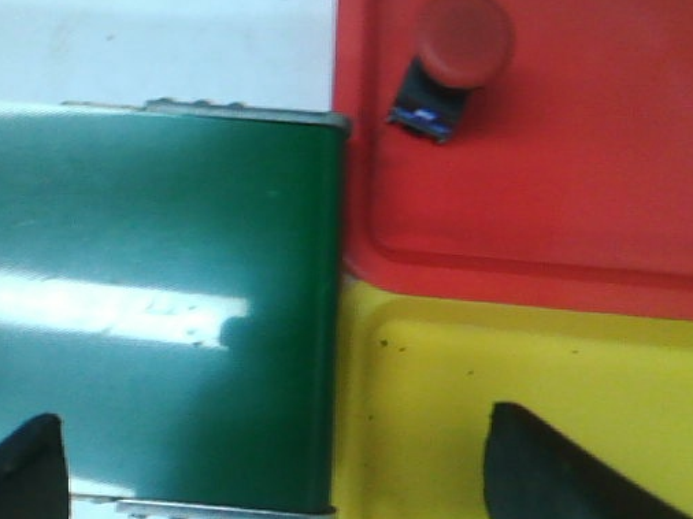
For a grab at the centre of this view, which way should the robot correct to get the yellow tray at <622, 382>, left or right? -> right
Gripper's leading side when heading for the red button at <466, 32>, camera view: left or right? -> right
